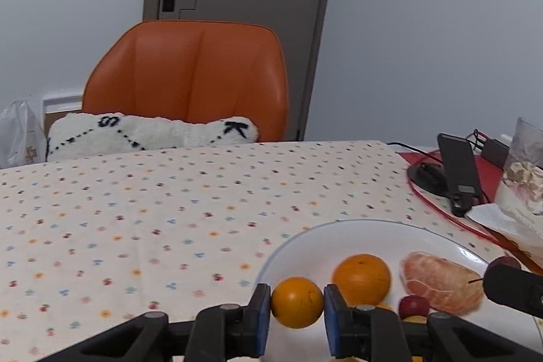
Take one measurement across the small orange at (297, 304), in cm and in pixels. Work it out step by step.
Physical size ≈ 2.2 cm
Opposite edges: (297, 277), (297, 328)
Size in the image = 328 - 277 = 51 px
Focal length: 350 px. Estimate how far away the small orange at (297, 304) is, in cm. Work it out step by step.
Distance from the camera = focal length * physical size / size in the image = 350 * 2.2 / 51 = 15.1 cm
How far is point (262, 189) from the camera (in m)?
0.376
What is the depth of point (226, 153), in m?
0.444
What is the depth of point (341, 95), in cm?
150.6
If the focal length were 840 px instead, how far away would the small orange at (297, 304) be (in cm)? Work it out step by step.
Distance from the camera = focal length * physical size / size in the image = 840 * 2.2 / 51 = 36.2 cm
